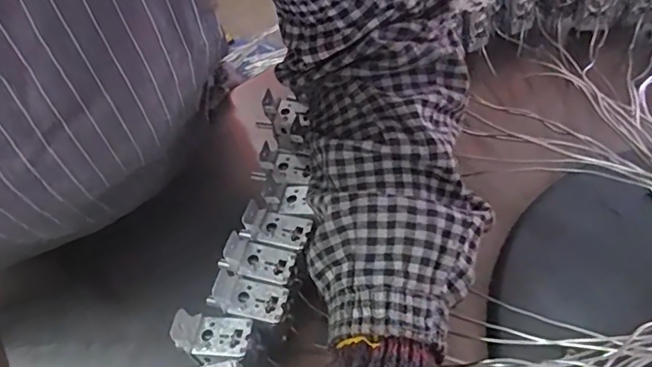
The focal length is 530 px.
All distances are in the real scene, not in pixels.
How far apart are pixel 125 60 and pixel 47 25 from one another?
0.04 meters

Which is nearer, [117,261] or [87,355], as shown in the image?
[87,355]

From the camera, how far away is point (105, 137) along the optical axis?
0.26m

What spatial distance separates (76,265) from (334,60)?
24.3cm

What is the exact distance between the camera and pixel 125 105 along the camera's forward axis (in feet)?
0.84

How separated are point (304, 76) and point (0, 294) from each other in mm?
271

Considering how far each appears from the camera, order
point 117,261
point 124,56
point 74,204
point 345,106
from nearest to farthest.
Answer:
point 124,56 → point 74,204 → point 345,106 → point 117,261

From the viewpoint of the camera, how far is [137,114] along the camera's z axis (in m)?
0.26

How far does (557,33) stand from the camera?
0.49 metres

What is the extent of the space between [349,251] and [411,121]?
8.0 cm

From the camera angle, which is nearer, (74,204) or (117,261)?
(74,204)

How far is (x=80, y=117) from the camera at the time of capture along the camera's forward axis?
24.6 cm

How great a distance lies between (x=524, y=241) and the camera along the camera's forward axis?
37.4 centimetres

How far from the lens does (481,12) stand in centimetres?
44.7

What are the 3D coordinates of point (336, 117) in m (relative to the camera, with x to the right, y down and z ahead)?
(0.007, -0.041, 0.326)

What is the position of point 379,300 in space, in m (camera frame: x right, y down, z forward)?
(0.027, 0.059, 0.266)

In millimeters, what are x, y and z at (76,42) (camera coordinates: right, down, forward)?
(-108, -61, 228)

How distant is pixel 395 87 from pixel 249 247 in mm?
132

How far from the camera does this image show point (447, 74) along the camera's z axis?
12.66 inches

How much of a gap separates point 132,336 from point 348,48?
0.786 ft

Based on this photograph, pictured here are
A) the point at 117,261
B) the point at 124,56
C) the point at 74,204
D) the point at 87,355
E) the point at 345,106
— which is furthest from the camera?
the point at 117,261

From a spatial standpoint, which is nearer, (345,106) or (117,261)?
(345,106)

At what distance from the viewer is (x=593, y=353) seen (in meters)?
0.29
